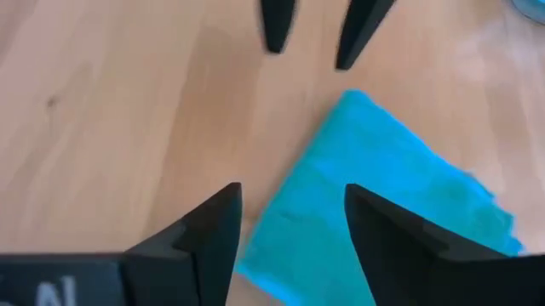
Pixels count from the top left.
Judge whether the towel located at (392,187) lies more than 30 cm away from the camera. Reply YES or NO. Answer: NO.
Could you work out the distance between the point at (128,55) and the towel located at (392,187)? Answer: 19.5 cm.
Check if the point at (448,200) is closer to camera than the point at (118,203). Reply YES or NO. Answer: NO.
